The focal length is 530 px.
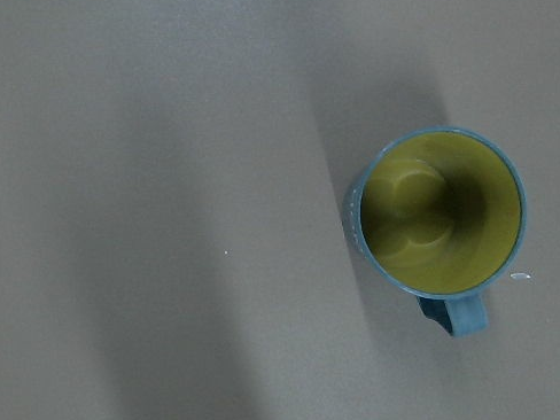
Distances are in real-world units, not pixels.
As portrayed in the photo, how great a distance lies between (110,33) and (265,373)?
254mm

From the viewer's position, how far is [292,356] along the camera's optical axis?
357mm

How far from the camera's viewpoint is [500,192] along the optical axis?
0.282 m

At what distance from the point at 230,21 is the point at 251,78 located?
41 millimetres

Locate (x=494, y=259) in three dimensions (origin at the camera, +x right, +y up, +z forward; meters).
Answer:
(0.109, -0.026, 0.276)

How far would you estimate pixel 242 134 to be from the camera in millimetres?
359

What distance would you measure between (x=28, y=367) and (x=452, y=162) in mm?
313

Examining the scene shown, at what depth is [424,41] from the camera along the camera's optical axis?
35.8 cm

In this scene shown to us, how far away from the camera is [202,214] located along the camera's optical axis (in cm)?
35.9

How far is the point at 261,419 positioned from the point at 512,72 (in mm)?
284

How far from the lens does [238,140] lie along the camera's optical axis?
359mm

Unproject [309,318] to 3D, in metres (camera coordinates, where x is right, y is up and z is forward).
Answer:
(0.020, -0.073, 0.358)

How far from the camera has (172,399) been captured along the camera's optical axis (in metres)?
0.358

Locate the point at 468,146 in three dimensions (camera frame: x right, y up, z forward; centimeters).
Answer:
(9.6, 3.3, 27.9)

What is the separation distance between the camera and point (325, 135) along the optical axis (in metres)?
0.359

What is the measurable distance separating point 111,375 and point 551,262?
1.000ft

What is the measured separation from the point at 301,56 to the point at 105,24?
0.444 feet

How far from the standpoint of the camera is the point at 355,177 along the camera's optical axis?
35.8cm
